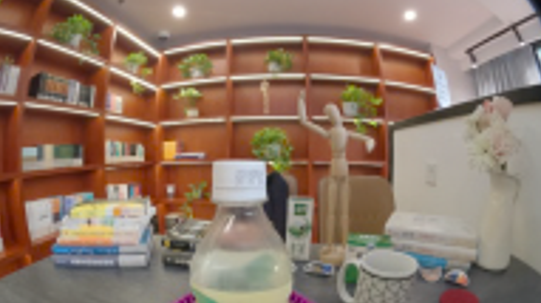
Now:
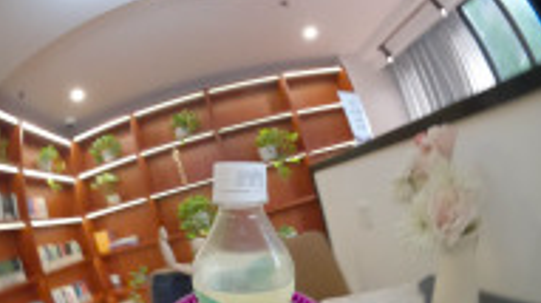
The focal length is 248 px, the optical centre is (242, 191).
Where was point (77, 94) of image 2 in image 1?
[179, 11]
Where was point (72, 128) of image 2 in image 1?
[164, 42]
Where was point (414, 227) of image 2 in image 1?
[478, 151]
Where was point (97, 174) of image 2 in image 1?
[182, 86]
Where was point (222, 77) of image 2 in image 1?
[322, 29]
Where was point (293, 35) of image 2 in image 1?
[394, 12]
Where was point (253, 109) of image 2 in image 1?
[345, 66]
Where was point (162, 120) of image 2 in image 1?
[258, 53]
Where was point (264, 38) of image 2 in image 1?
[369, 6]
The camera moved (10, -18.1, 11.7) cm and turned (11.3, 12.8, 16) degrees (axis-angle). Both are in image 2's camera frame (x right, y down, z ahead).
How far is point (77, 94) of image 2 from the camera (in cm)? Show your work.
In image 1: (179, 11)
Lens distortion: too large to triangulate
Depth by eye: about 181.2 cm
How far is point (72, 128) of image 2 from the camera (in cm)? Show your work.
In image 1: (164, 42)
Lens distortion: too large to triangulate
Depth by eye: about 230.9 cm
